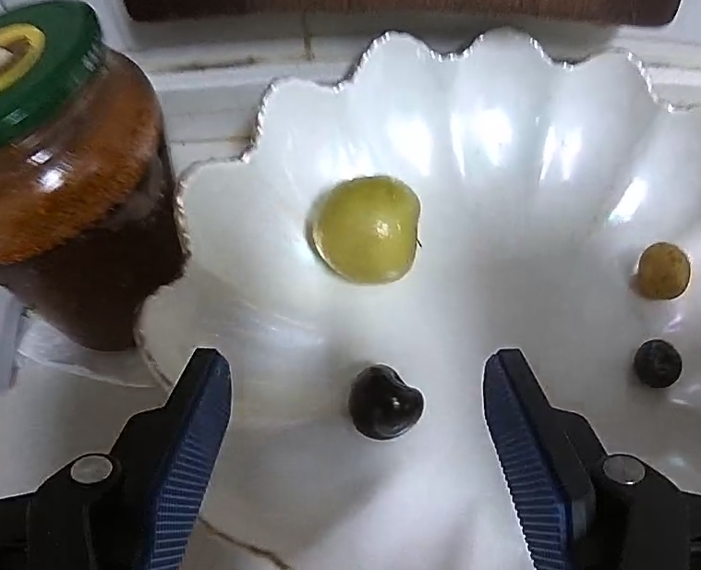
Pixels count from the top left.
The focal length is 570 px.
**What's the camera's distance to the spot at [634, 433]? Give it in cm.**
roughly 21.6 centimeters

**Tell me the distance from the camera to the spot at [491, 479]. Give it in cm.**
roughly 21.3 centimeters

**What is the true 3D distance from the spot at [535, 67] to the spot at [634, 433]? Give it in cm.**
roughly 18.5 centimeters

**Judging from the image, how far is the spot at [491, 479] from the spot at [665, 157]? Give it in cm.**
roughly 18.0 centimeters

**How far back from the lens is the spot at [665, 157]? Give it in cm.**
roughly 25.3 centimeters

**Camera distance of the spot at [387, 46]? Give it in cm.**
roughly 25.7 centimeters

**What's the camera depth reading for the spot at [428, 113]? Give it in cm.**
roughly 27.5 centimeters

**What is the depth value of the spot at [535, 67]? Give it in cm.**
roughly 26.5 centimeters

